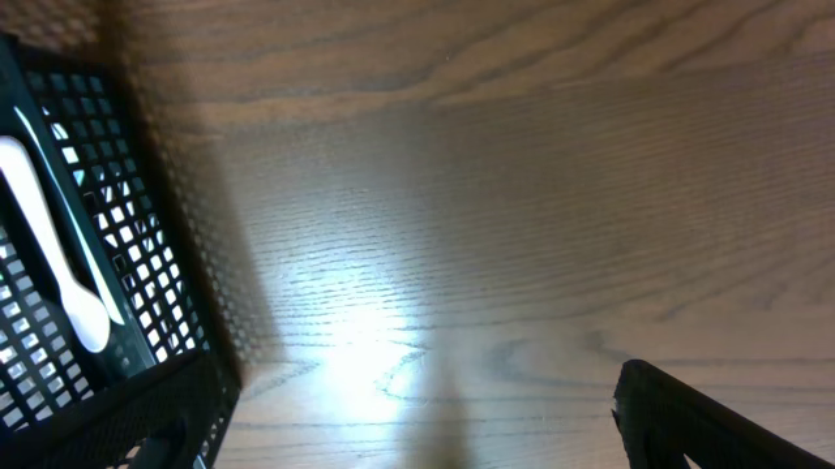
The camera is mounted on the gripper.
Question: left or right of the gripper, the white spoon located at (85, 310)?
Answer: left

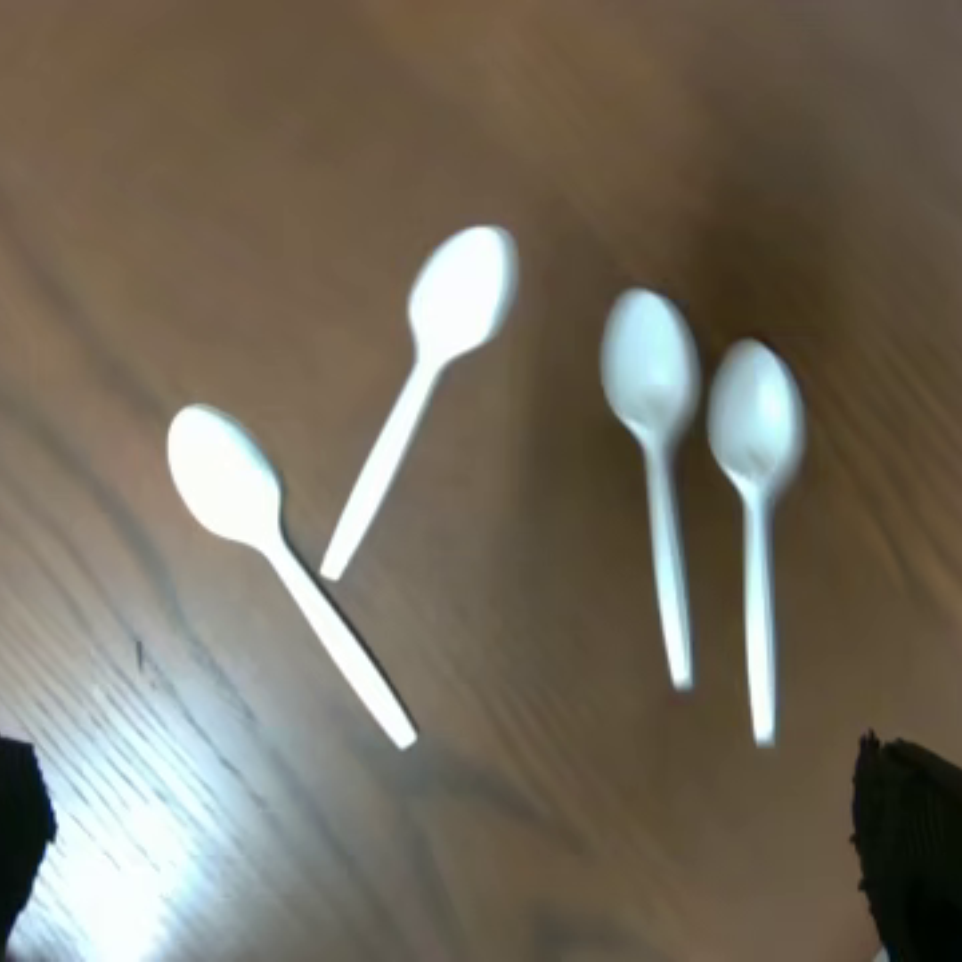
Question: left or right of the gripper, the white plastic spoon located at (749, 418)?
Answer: right

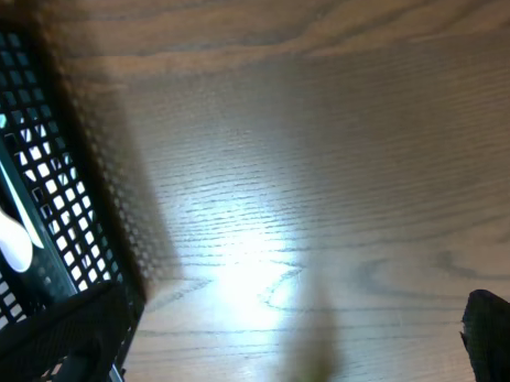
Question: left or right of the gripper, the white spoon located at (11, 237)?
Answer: left

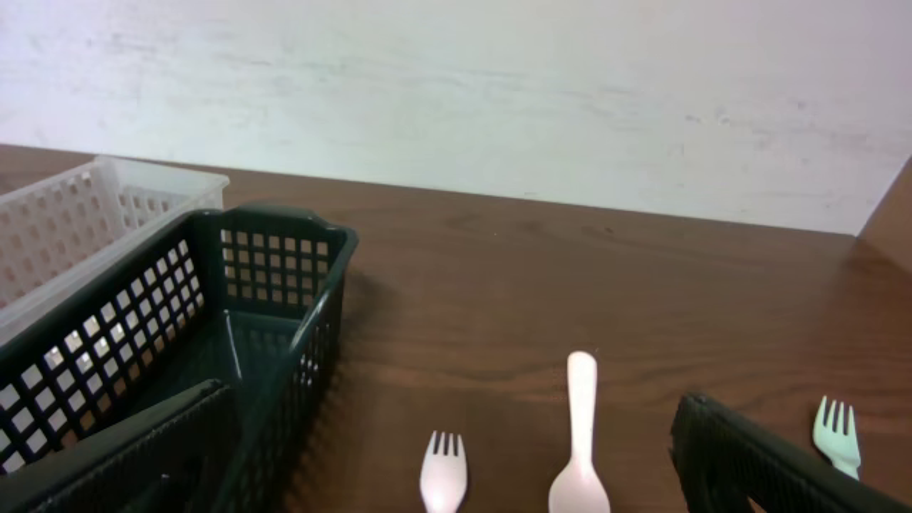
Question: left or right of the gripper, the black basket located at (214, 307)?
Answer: left

